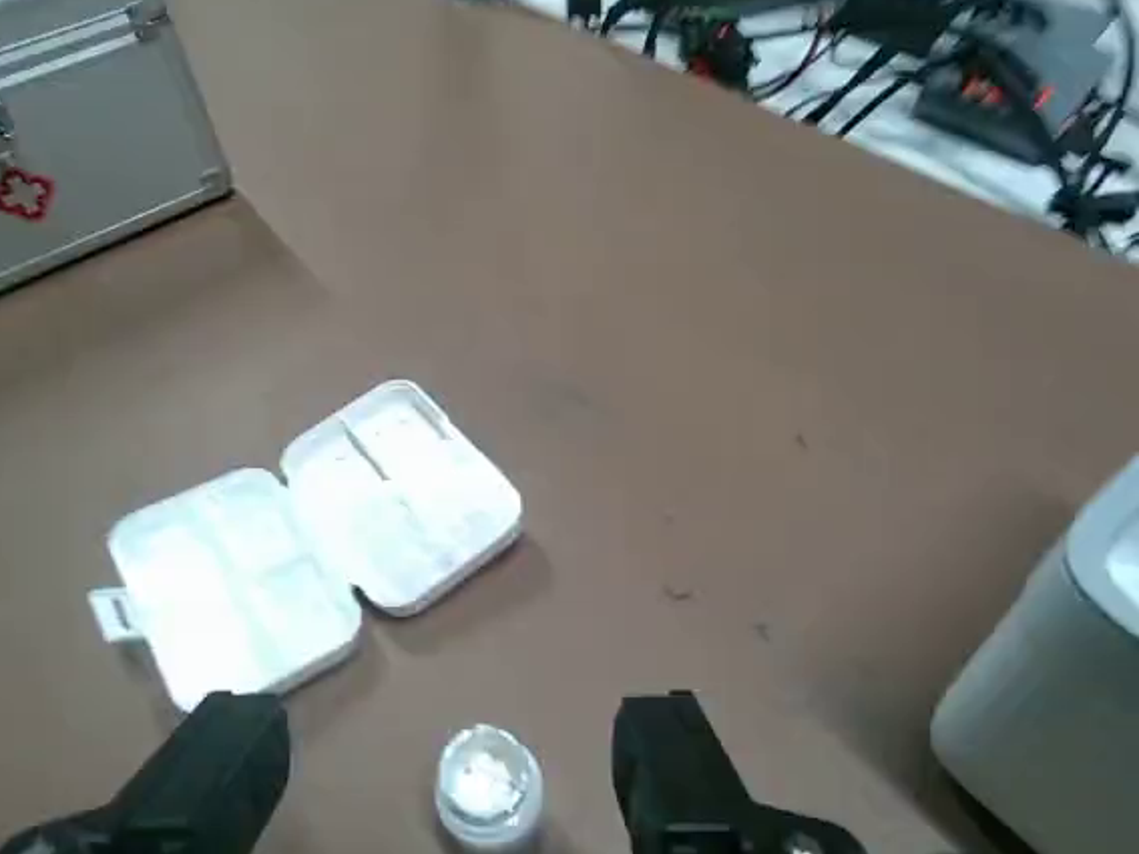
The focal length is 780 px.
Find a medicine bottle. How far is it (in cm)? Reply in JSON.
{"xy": [489, 788], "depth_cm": 22.7}
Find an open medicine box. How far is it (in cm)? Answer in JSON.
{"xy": [316, 549], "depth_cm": 32.8}
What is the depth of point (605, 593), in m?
0.319
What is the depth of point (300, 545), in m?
0.330
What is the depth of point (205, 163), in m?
0.515
